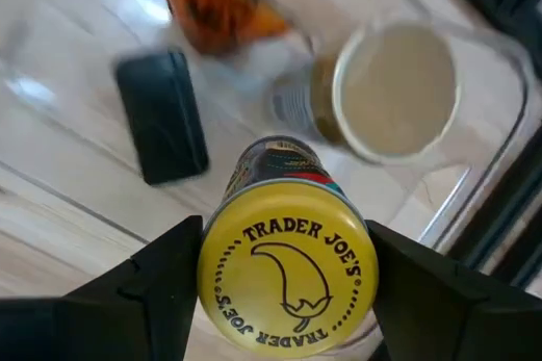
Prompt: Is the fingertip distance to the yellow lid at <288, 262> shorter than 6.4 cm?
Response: yes

